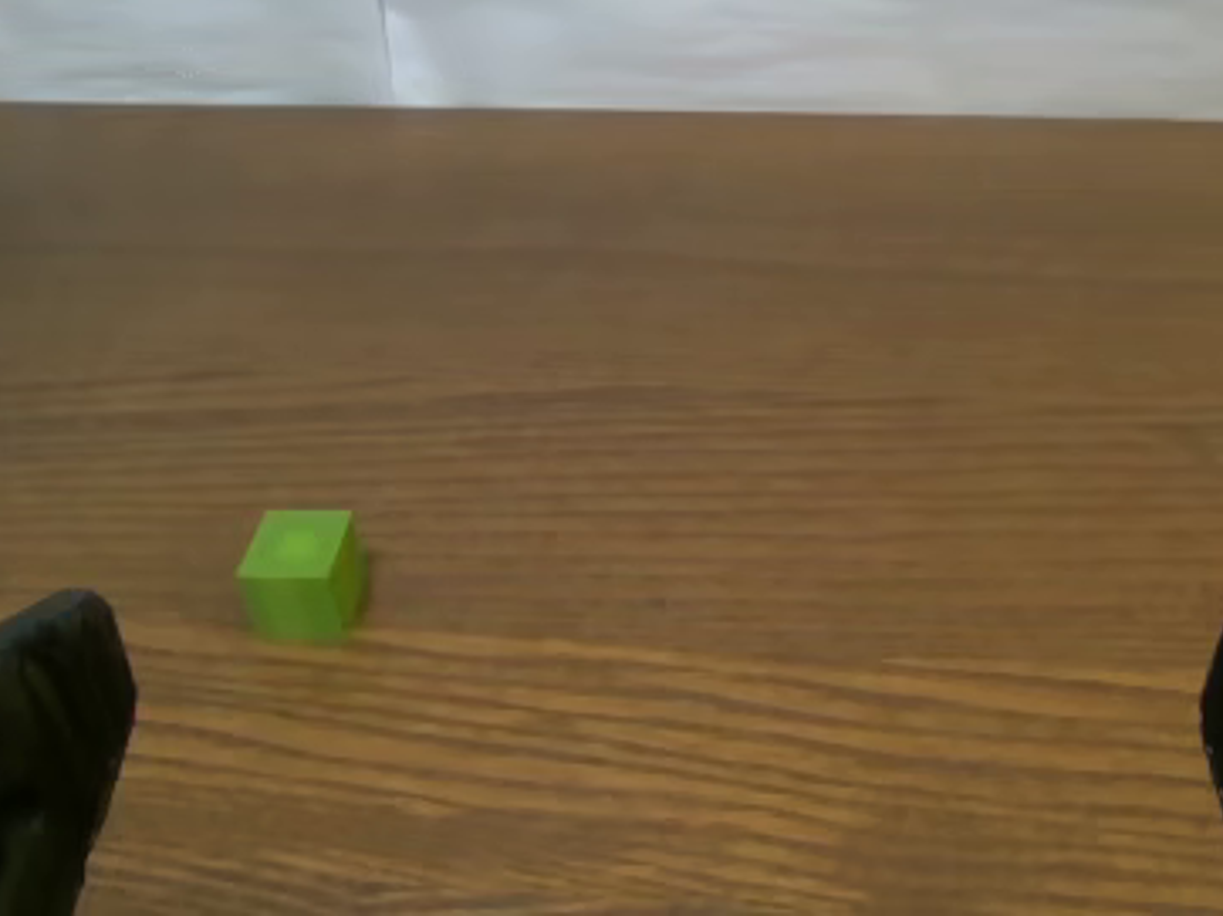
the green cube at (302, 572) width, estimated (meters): 0.034
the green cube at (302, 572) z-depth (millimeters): 305
